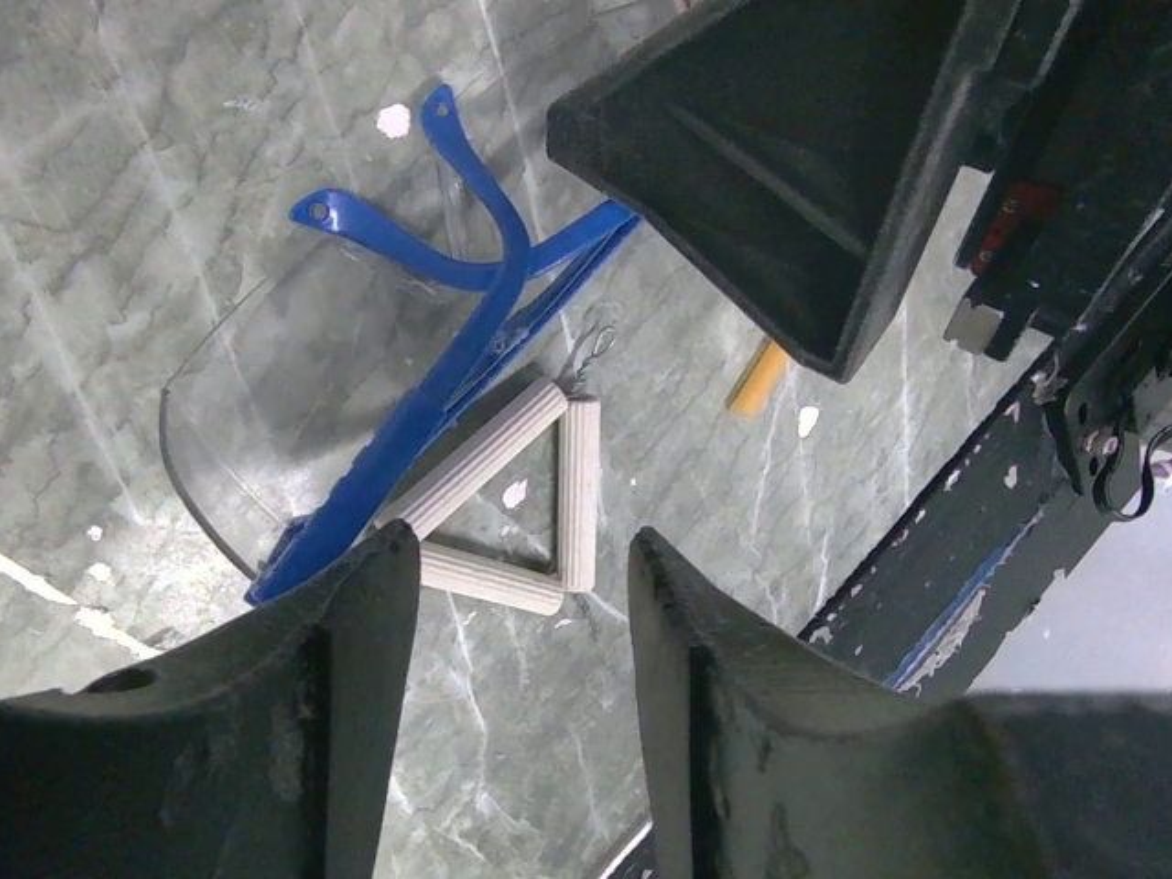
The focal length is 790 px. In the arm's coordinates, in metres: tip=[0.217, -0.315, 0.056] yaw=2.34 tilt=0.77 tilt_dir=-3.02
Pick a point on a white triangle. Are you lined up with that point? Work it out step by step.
White triangle: pixel (456, 572)
Spot straight below the gripper: (421, 459)
Offset right in the picture ≈ 0.005 m
Offset up in the picture ≈ -0.028 m
Picture right, in the arm's axes = (cos(yaw), sin(yaw)) = (cos(2.34), sin(2.34)) = (-0.696, 0.718)
Picture up, in the arm's axes = (-sin(yaw), cos(yaw)) = (-0.718, -0.696)
Move = offset right × picture right + offset up × picture up = 0.005 × (-0.696, 0.718) + (-0.028) × (-0.718, -0.696) = (0.017, 0.023) m
Goal = tip + move = (0.217, -0.315) + (0.017, 0.023) = (0.234, -0.292) m
Length of the move = √(0.017² + 0.023²) = 0.029 m
Lined up (within 0.02 m)? 0.029 ≥ 0.02, so no
